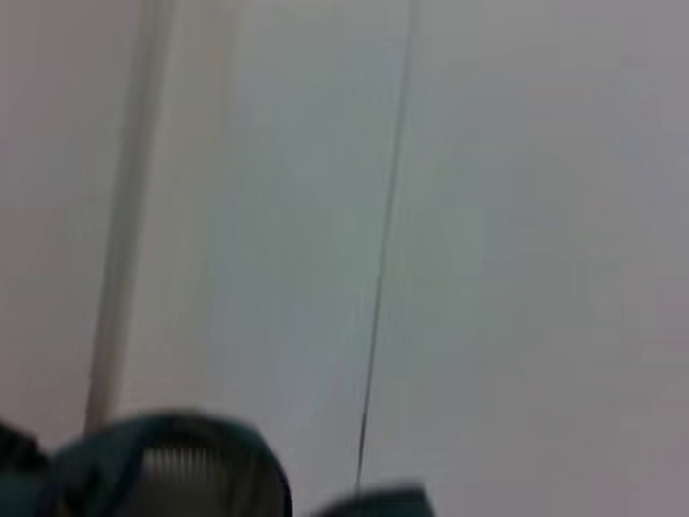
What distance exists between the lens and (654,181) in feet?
1.409

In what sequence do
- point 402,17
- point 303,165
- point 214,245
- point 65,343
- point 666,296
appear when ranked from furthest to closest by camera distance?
point 65,343 → point 214,245 → point 303,165 → point 402,17 → point 666,296

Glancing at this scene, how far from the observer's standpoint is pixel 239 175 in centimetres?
87.6

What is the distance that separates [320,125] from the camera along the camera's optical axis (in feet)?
2.410

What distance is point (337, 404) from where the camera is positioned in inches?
25.86

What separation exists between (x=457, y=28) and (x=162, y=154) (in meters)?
0.712

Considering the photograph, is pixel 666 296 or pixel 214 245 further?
pixel 214 245

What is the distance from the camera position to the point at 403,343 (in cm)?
59.1

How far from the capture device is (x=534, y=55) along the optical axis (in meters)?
0.515

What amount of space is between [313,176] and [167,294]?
1.452 ft

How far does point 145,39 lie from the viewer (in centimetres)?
125.0

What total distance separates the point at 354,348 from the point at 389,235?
11.8 centimetres

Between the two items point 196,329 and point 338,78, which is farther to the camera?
point 196,329

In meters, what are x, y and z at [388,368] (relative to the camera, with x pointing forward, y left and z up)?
(0.603, -0.034, -0.100)

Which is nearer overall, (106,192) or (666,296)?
(666,296)

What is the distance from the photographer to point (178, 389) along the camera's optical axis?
97.8 centimetres

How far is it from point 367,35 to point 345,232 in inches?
8.16

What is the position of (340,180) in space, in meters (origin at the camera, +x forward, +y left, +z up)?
(0.694, 0.012, 0.086)

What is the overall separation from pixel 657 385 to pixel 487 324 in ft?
0.454

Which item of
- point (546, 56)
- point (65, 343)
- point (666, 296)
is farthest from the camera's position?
point (65, 343)

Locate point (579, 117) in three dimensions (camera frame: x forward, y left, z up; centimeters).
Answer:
(47.6, -16.5, 10.4)

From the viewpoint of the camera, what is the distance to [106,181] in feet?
4.085

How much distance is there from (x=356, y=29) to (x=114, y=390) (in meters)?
0.819
